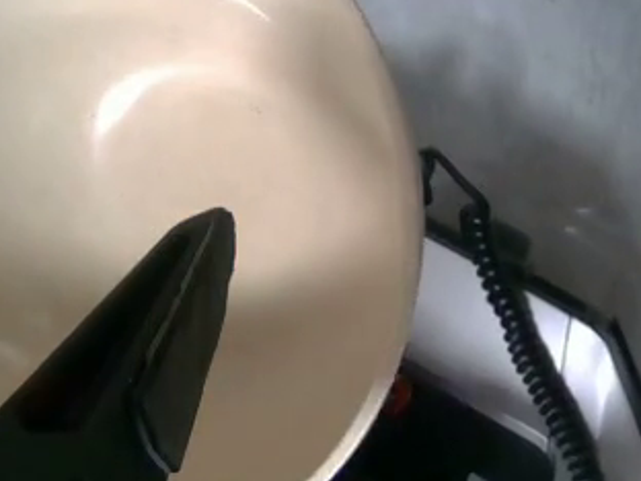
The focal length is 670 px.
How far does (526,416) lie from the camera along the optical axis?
451 millimetres

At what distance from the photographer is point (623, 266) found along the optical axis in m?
0.630

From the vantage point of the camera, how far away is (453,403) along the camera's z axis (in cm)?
48.1

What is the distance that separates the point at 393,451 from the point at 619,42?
16.91 inches

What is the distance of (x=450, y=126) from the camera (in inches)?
27.38

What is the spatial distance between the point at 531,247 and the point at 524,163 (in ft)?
0.284

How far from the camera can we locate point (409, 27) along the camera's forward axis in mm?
702

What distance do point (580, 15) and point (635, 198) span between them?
0.608 ft

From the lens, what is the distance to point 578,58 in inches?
24.72

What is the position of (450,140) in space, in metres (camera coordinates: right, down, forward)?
(0.137, -0.105, 0.697)

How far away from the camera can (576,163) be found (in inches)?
25.26

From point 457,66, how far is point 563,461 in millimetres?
413

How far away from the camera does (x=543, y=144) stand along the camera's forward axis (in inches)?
25.77

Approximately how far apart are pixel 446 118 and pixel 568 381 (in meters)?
0.347

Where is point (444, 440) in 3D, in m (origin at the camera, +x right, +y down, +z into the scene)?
(0.092, 0.148, 0.489)

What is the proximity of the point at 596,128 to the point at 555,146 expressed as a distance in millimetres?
44

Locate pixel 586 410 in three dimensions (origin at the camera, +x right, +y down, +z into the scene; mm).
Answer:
(177, 114, 429)

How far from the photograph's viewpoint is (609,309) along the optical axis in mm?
640
